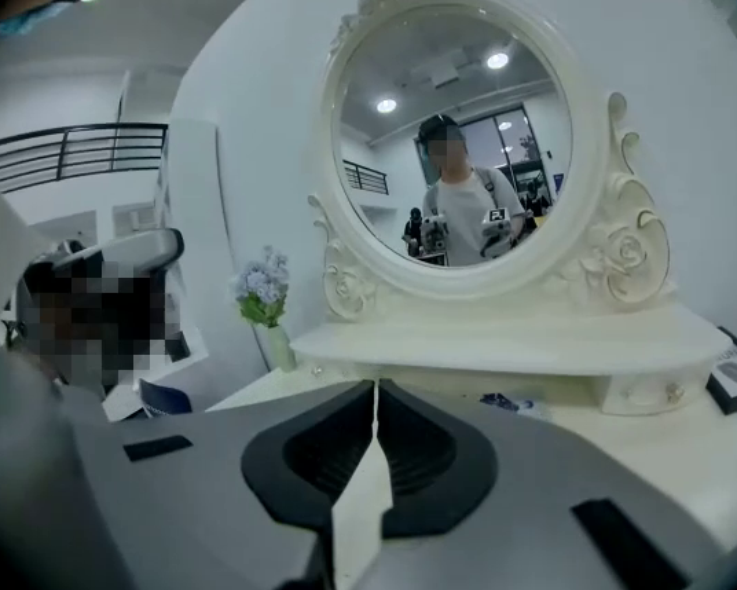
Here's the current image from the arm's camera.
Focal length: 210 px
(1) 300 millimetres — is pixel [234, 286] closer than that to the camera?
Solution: no
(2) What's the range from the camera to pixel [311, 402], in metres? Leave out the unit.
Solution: 0.082
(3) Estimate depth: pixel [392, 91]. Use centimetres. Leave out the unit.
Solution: 30.1
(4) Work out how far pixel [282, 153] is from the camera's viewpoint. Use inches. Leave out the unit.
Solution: 19.8
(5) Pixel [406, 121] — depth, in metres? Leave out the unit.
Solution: 0.311
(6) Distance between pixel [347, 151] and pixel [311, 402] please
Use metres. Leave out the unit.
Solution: 0.477
